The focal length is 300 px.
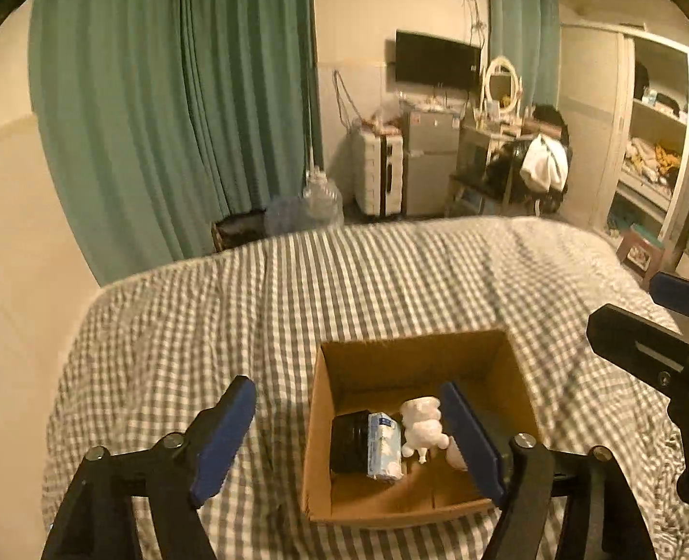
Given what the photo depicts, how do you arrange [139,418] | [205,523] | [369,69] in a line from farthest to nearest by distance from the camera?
1. [369,69]
2. [139,418]
3. [205,523]

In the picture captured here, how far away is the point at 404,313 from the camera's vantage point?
456 millimetres

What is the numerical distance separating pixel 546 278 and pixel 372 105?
1918 millimetres

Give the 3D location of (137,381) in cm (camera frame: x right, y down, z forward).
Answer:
(-31.2, 14.6, 34.6)

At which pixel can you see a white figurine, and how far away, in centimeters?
[423, 425], 28.9 centimeters

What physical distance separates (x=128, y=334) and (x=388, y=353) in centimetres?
44.4

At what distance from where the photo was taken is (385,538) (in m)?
0.219

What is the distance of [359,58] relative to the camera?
168.7cm

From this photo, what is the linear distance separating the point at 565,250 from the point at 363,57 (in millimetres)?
1927

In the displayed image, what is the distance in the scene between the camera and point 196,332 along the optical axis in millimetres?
429

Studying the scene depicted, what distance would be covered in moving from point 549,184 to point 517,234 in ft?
3.273

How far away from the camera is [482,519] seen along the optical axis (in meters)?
0.221

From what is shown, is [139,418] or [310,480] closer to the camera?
[310,480]

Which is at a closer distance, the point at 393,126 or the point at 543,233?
the point at 543,233

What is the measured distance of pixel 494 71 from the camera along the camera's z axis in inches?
68.33

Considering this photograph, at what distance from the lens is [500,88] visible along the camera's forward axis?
182.9cm

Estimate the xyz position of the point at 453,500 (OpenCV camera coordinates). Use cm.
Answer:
(11.8, 24.0, 24.3)

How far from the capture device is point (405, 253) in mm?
576

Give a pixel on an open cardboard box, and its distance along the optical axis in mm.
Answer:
[418,354], 326 mm

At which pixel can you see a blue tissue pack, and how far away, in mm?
[384, 447], 266 mm
